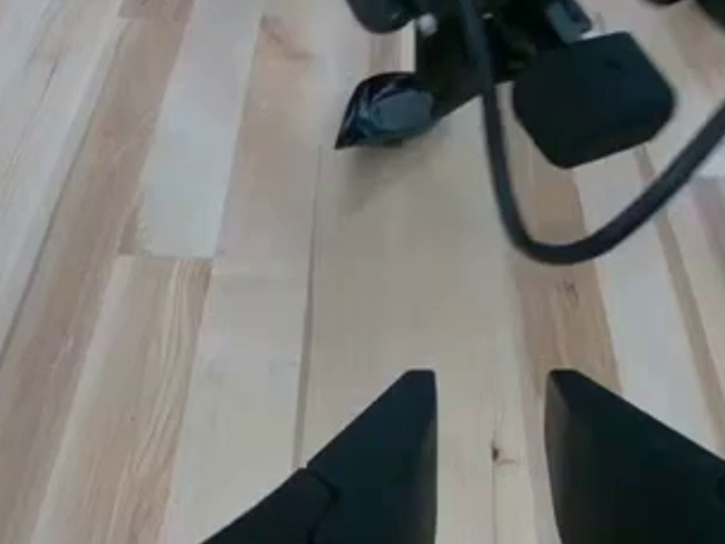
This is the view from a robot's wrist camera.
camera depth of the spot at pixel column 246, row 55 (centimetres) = 46.2
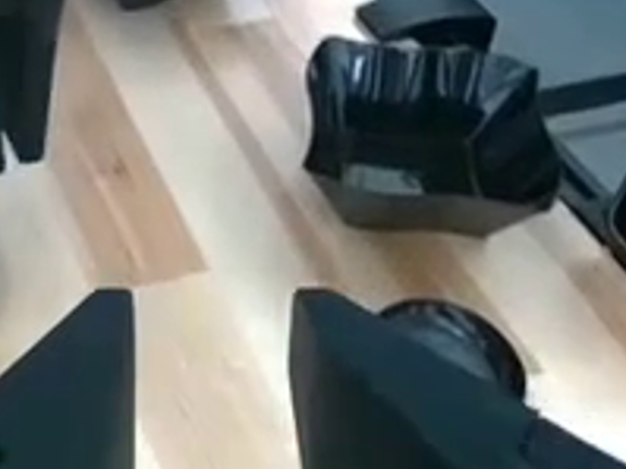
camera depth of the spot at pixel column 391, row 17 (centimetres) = 48.0
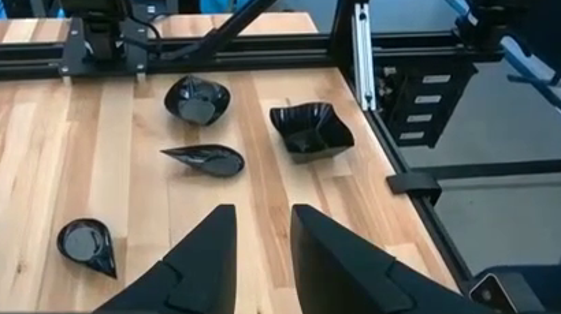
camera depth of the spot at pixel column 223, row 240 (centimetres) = 8.4
